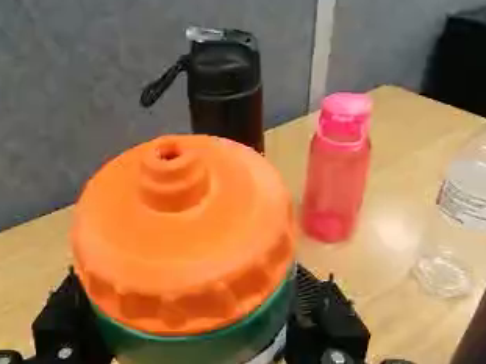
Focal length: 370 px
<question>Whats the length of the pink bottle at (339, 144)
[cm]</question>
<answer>approx. 17.7 cm</answer>
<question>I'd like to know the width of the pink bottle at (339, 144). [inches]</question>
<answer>approx. 2.4 in</answer>
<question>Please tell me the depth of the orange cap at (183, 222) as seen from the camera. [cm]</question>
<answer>approx. 9.6 cm</answer>
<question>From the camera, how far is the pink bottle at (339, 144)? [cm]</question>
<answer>approx. 38.0 cm</answer>
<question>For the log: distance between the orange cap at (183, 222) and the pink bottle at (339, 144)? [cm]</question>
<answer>approx. 32.5 cm</answer>
